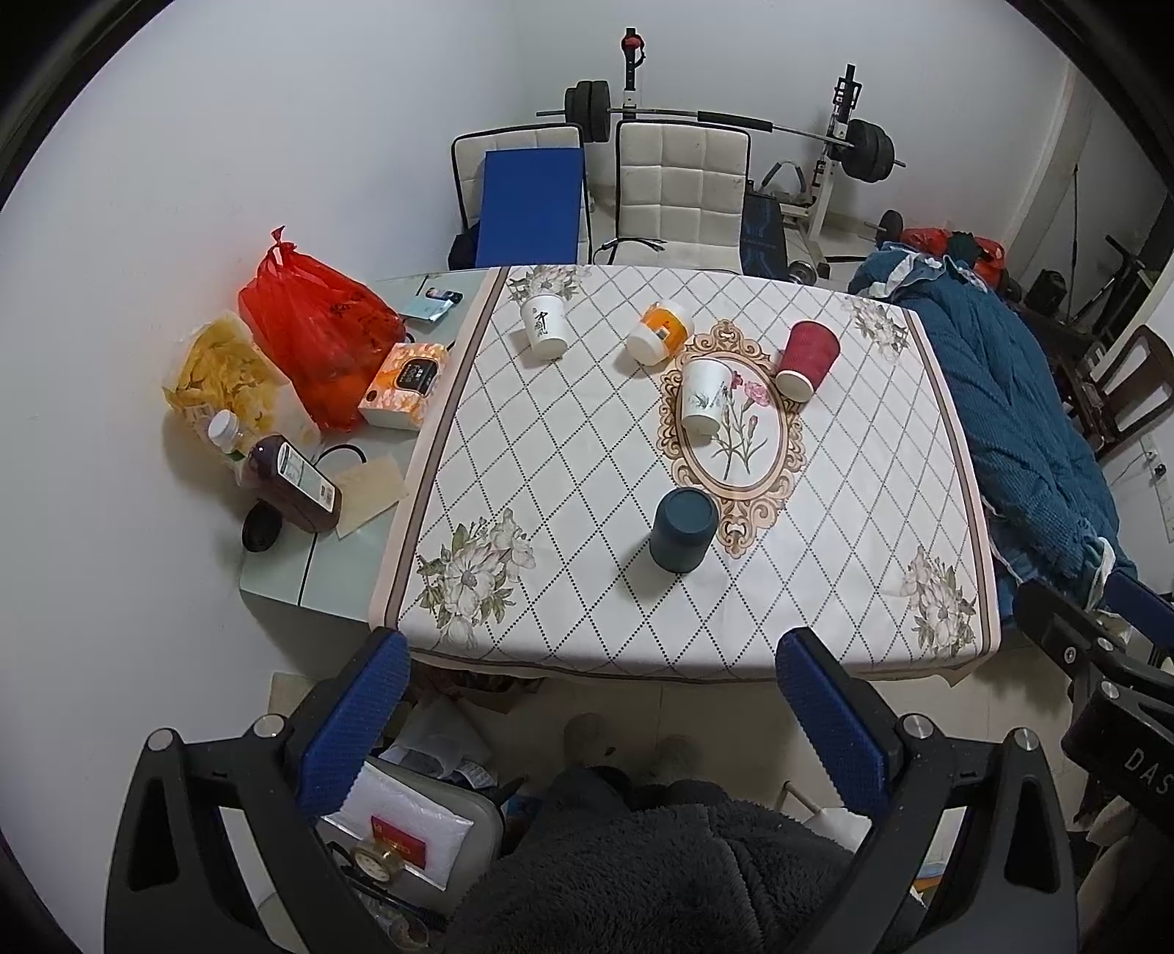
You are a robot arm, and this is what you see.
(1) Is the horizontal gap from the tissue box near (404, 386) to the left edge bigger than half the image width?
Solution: No.
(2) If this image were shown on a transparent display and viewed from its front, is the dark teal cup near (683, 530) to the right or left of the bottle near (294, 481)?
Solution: Right.
